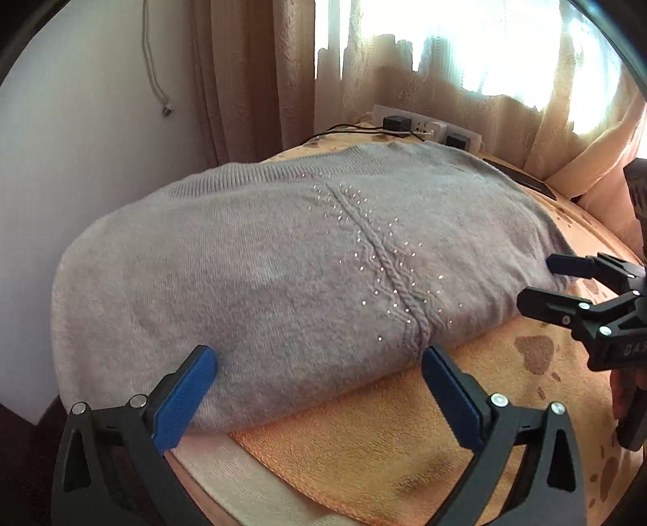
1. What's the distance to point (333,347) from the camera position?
approx. 106 mm
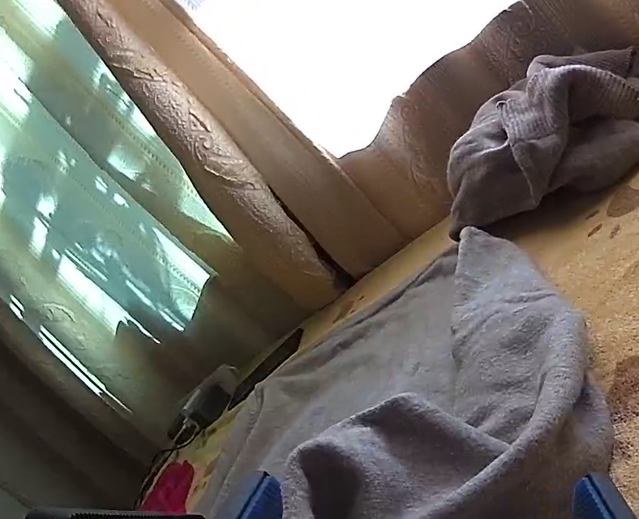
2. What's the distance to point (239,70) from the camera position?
approx. 599 mm
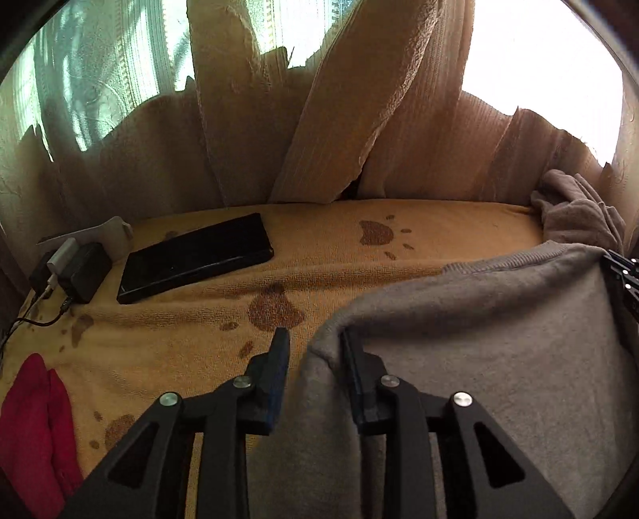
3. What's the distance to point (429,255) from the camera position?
approx. 205 mm
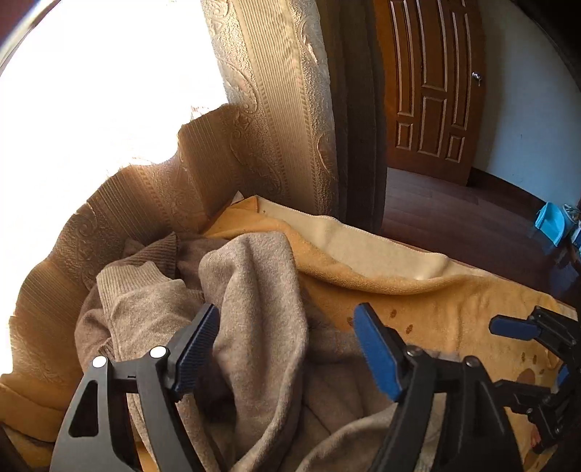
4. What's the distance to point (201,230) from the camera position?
approx. 340 mm
